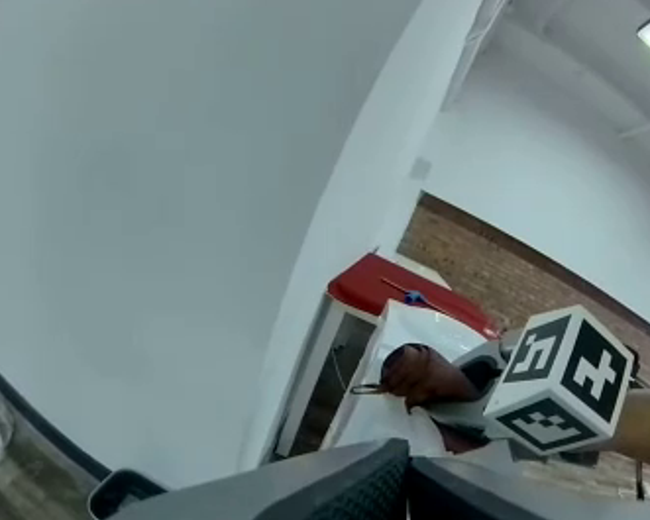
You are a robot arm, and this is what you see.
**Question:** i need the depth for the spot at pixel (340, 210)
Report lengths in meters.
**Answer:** Maybe 0.615 meters.

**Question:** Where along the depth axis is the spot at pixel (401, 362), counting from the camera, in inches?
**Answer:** 10.3 inches from the camera.

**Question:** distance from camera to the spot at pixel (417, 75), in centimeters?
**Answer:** Roughly 68.7 centimeters.

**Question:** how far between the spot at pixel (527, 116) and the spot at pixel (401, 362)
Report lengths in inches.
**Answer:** It comes to 124.9 inches.

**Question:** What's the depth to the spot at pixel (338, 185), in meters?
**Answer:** Depth: 0.504 meters.

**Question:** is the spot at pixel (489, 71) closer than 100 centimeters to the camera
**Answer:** No

